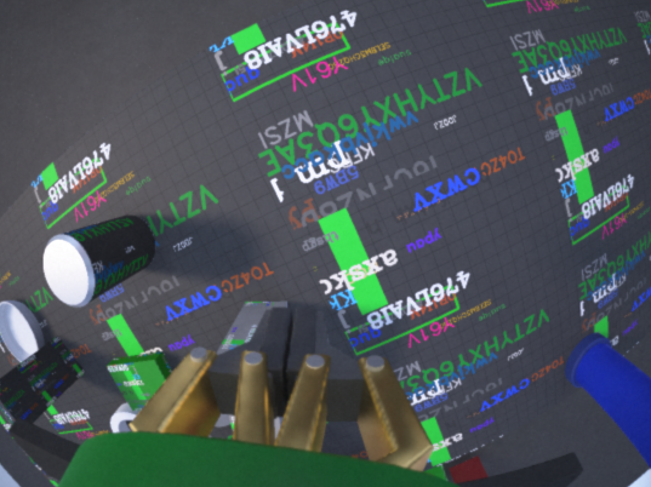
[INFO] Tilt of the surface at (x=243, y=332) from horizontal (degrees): 90
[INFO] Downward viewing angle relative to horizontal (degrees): 77
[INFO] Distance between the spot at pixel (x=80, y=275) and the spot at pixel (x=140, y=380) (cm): 21
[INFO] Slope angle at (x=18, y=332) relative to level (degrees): 2
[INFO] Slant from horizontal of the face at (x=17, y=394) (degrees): 90
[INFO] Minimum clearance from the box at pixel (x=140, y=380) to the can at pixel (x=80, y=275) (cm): 11
